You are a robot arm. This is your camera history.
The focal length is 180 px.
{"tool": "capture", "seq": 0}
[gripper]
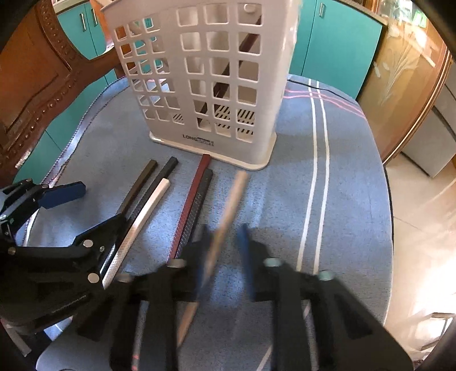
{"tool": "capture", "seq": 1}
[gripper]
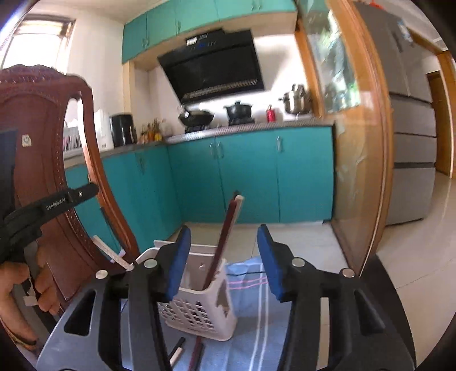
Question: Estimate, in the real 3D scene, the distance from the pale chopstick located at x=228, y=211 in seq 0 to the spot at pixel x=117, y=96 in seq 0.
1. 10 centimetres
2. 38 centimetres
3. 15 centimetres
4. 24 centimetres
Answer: 4

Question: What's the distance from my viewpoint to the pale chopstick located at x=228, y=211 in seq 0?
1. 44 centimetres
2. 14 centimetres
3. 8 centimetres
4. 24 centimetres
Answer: 2

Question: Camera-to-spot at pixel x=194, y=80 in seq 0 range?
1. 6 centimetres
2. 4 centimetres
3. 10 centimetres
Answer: 3

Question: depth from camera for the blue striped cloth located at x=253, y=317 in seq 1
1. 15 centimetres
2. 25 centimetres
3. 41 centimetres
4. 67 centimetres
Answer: 2

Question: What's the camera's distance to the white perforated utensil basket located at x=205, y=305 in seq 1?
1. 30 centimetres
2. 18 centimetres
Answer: 2

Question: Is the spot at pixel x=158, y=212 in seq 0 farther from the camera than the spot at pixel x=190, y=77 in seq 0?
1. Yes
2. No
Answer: 1

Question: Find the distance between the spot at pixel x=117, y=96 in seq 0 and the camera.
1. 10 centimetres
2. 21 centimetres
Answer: 2

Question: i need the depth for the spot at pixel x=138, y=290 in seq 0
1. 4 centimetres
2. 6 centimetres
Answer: 2

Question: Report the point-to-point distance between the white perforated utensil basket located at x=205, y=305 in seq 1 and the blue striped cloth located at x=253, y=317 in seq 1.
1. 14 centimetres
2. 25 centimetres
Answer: 1

